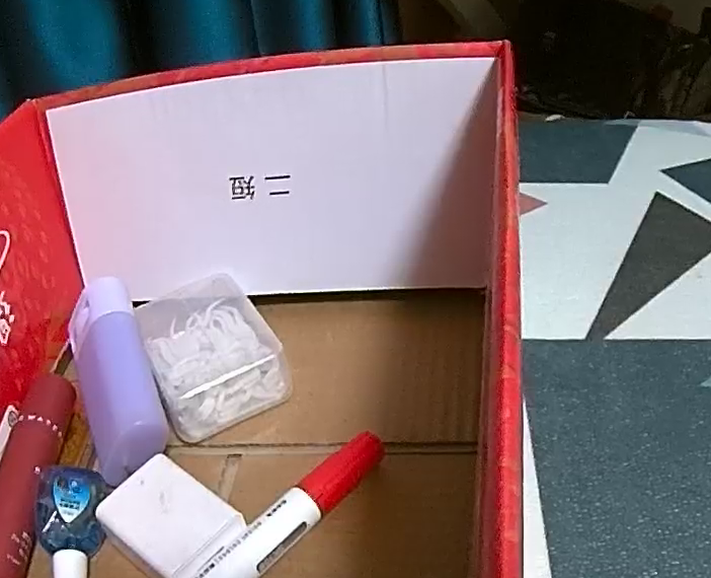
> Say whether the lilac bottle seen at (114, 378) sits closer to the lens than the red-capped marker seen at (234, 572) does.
No
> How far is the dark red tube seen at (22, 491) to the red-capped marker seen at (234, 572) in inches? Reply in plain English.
~4.1 inches
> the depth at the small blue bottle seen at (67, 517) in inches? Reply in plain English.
10.4 inches, roughly.
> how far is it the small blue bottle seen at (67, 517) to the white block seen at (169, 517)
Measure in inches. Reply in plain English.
Best guess: 2.0 inches.
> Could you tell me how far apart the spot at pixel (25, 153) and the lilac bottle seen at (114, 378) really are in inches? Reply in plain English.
It's about 4.7 inches.
